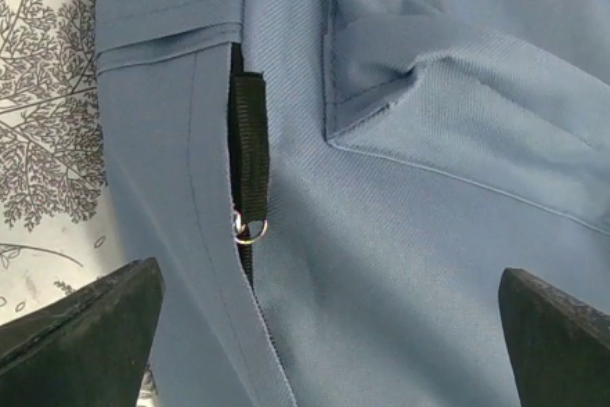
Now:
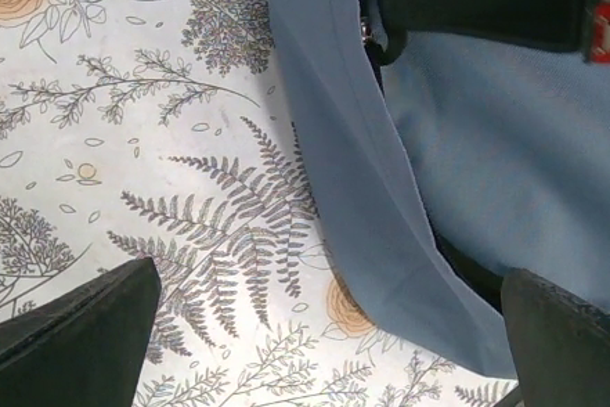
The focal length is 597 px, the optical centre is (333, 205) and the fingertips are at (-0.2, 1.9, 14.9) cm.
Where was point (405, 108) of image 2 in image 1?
[277, 296]
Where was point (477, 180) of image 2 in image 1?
[357, 380]
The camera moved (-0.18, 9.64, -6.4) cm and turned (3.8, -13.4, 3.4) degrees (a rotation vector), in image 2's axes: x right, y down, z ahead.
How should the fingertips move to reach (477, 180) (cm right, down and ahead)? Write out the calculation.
Same point in image 1: (357, 380)
Lens distortion: small
Corrected for the turn = (357, 380) rotated by (-3.8, 13.4, -3.4) degrees = (515, 426)
Shift in y = 426 - 180 = 246 px
Pixels from centre = 426 - 205 = 221 px
Depth = (focal length * move down - pixels from centre * move ahead) / shift = (597 * 9.64 - 221 * (-6.4)) / 246 = (5755.08 - (-1414.4)) / 246 = 7169.48 / 246 = 29.1 cm
Right of the camera = (x - centre x) * depth / focal length = (477 - 333) * 29.1 / 597 = 7.0 cm
Down from the camera = (y - centre y) * depth / focal length = (180 - 205) * 29.1 / 597 = -1.2 cm
From the fingertips = (right, down, depth) - fingertips = (7.0, -1.2, 29.1) - (-0.2, 1.9, 14.9) = (7.2, -3.1, 14.2) cm
If I closed now, would that point be between the fingertips? no
